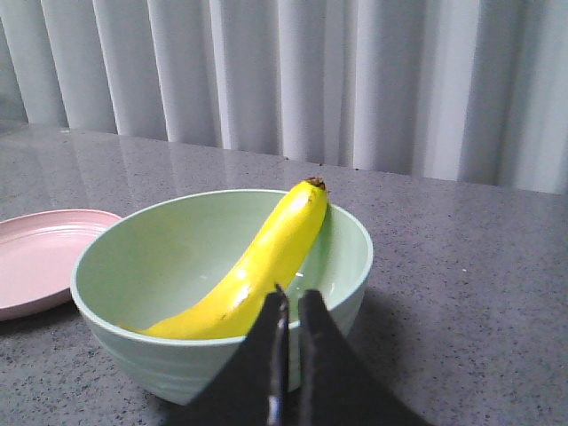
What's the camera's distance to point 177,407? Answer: 28.5 cm.
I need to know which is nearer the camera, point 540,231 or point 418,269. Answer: Point 418,269.
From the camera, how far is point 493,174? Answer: 65.5 cm.
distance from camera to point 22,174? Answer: 74.1 cm.
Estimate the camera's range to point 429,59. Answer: 62.3 cm.
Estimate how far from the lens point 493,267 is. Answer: 43.4 cm.
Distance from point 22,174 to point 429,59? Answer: 67.9 cm.
